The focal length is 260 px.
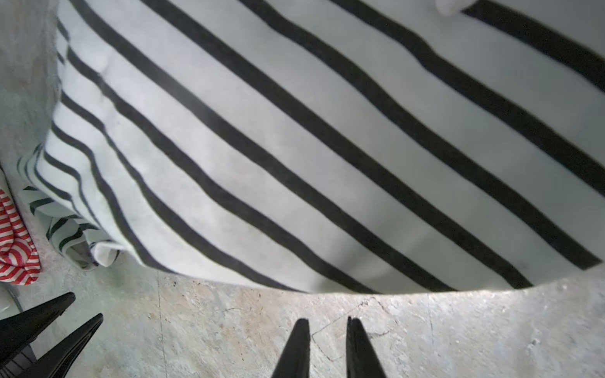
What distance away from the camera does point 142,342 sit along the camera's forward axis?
27.9 centimetres

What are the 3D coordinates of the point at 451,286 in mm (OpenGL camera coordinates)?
(62, -38, -104)

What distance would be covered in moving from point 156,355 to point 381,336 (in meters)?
0.245

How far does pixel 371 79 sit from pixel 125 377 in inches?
16.30

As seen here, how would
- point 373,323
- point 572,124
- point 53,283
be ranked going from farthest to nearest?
point 53,283 → point 373,323 → point 572,124

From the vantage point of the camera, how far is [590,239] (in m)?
0.077

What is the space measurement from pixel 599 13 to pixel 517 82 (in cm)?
2.2

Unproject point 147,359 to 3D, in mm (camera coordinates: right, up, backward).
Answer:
(-156, -162, -285)

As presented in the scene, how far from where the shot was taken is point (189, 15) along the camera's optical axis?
0.329 ft

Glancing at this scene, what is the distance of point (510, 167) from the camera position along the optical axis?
81 millimetres

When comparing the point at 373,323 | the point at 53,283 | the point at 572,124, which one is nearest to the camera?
the point at 572,124

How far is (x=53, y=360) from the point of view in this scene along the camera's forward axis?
0.676 feet

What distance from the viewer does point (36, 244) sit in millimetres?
350

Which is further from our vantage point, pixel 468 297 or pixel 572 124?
pixel 468 297

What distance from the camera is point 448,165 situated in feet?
0.294

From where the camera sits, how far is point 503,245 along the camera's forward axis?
90 mm

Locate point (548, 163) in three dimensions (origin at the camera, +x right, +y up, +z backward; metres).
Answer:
(0.078, 0.008, -0.076)

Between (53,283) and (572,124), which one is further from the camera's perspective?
(53,283)

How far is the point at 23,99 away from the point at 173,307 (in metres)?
0.221

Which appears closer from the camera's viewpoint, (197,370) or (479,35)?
(479,35)

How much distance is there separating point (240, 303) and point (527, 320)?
0.513 feet

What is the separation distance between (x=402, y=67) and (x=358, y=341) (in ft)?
0.271

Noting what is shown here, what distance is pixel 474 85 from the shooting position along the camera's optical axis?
0.077 m
